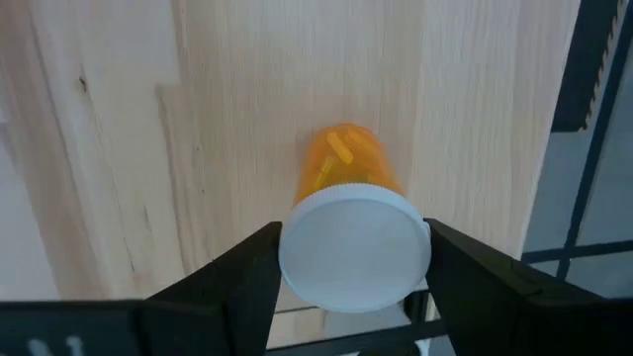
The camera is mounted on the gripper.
The point at (347, 64) appears at a camera distance of 14.6 cm.
Comparing how far the point at (42, 261) and the point at (572, 140) are from the camera, the nearer is the point at (42, 261).
Measured from the camera, the farther of the point at (574, 129) and the point at (145, 327) is the point at (574, 129).
In the real scene, the point at (572, 140) and the point at (374, 204) are separated by 175.9 cm, point to point.
The range from the camera to the point at (564, 55) is 17.0 cm.
